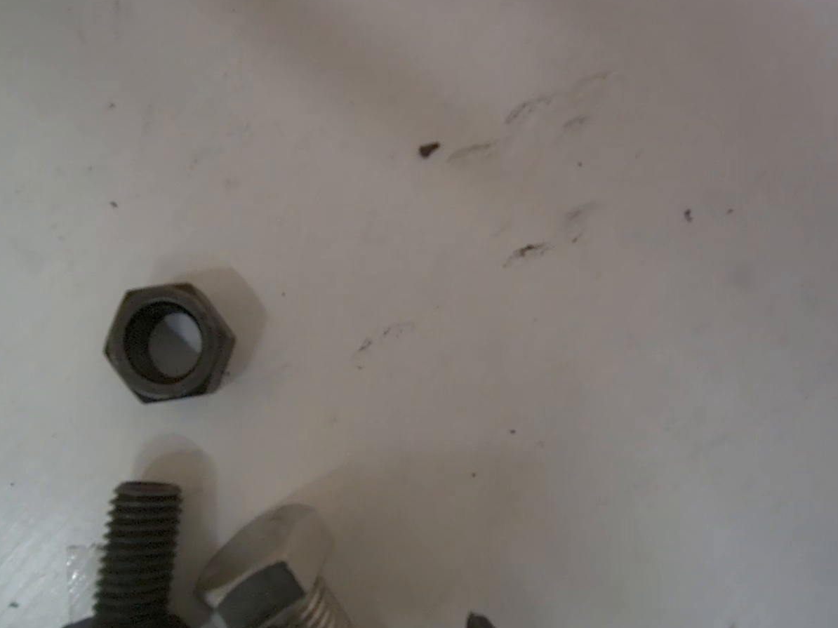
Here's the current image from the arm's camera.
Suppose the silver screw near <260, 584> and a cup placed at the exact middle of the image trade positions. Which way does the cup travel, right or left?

Left

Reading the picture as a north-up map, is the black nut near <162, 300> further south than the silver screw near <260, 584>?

No

